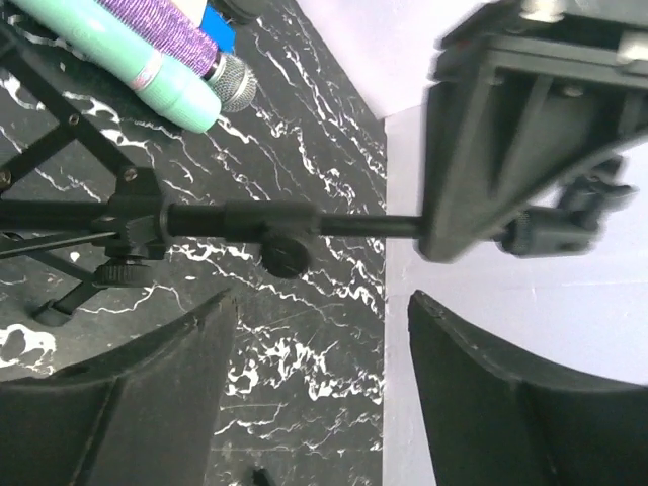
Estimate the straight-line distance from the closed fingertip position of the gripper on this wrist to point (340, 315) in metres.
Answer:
0.41

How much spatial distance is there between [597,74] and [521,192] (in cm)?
4.7

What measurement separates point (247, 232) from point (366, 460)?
0.50 meters

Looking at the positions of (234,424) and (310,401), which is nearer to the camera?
(234,424)

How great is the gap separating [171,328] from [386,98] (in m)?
0.81

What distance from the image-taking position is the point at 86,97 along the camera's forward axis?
0.28m

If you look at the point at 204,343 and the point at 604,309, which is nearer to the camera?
the point at 204,343

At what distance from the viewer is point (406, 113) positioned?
0.84 m

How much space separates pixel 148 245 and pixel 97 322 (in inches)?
5.34

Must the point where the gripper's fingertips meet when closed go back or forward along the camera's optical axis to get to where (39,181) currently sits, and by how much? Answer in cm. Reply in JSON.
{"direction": "forward", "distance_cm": 9.8}

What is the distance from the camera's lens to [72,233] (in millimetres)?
158

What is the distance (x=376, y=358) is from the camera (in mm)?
628

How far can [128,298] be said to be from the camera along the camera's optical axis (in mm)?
286

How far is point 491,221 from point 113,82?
0.964ft

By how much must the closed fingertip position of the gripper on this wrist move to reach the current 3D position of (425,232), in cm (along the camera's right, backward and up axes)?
(4.4, -1.6, 2.6)

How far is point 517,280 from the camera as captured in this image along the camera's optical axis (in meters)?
0.60

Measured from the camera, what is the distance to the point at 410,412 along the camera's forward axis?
1.988 ft

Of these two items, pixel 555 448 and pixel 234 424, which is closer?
pixel 555 448

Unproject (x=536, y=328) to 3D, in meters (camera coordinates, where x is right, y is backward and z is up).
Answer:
(0.305, -0.568, -0.117)

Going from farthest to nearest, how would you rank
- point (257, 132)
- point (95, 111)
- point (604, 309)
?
point (604, 309) → point (257, 132) → point (95, 111)

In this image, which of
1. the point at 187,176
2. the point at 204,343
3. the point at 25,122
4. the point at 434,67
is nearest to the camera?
the point at 204,343

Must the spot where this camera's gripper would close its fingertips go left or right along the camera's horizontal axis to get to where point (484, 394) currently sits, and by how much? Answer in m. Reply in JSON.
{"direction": "right", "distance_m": 0.034}

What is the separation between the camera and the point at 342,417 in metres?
0.51

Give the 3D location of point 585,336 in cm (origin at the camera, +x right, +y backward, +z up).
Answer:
(35.5, -53.4, -12.2)

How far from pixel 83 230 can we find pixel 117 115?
0.18 meters

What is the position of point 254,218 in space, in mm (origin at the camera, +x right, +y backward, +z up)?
(-28, -161, 12)

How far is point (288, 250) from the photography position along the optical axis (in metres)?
0.15
